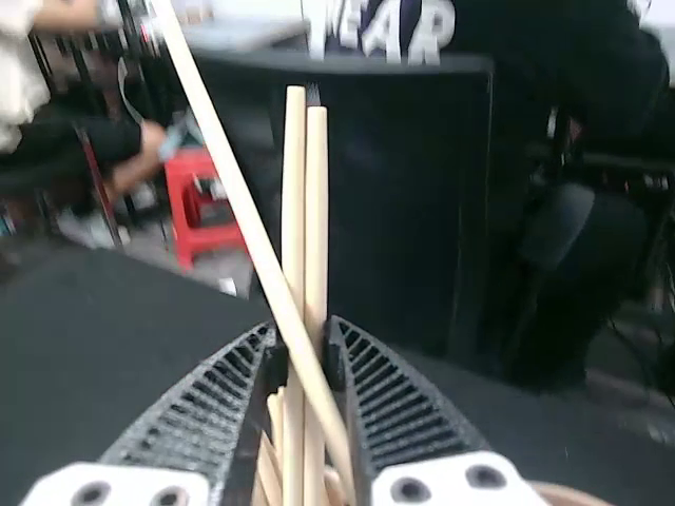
**Of the spot at (44,335) and the spot at (454,338), which is a longer way from the camera?**
spot at (454,338)

**Distance from camera: which is greater, the spot at (219,91) or the spot at (396,95)?**
spot at (219,91)

**What's the depth to the spot at (403,269) (centimeters)? Just the number.**
60.6

**camera to the spot at (575,455) distance pls
Report lengths in centimeters. Just the number.**
31.5

**What is the distance between the camera and the spot at (649,389) (centimeters)? Just the number.**
105.2

**What's the straight distance from the spot at (454,338) over to the spot at (396,95) (centimeters)? Just the number.**
33.2

